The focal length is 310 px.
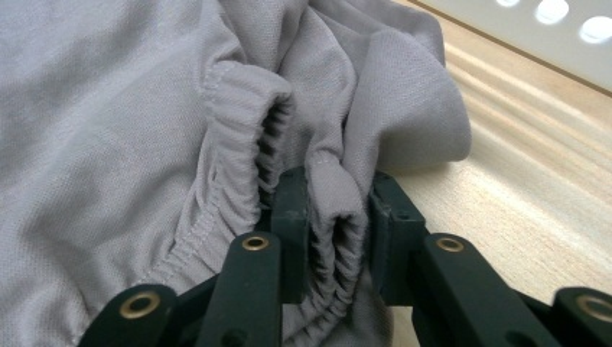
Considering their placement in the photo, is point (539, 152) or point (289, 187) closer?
point (289, 187)

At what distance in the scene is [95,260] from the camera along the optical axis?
9.3 centimetres

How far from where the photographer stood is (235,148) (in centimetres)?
8.7

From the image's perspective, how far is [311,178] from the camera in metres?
0.087

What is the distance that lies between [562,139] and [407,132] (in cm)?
7.1

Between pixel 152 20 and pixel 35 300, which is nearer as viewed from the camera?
pixel 35 300

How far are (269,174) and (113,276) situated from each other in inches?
2.19

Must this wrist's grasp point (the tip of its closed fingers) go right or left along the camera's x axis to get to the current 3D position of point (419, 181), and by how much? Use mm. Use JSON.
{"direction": "right", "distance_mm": 32}

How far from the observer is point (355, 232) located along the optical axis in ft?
0.266

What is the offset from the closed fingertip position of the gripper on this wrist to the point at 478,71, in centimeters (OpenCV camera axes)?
(6.2, -5.0, 1.5)

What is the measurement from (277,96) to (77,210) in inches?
2.72

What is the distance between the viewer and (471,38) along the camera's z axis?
0.435 feet

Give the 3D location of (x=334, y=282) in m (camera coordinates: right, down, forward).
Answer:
(0.008, 0.029, 0.083)

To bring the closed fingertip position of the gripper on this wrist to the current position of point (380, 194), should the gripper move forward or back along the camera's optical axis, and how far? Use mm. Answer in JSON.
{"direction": "back", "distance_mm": 29}

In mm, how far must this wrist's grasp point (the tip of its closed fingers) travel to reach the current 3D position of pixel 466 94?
70

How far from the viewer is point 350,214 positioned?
7.8 centimetres

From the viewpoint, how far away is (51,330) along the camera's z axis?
0.085m

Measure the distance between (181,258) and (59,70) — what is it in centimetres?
8.1

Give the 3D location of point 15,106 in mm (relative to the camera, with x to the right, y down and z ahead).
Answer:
(-98, -23, 105)

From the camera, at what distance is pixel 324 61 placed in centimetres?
10.1

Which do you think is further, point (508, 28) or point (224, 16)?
point (508, 28)

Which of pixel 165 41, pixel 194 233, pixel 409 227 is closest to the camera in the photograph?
pixel 409 227

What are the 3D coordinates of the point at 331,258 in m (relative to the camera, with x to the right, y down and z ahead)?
(0.007, 0.022, 0.082)

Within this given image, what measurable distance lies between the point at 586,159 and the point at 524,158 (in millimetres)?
20

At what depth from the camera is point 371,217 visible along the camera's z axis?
0.272 feet

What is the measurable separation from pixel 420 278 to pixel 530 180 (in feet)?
0.239

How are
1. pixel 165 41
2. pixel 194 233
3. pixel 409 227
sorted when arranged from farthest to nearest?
pixel 165 41 → pixel 194 233 → pixel 409 227
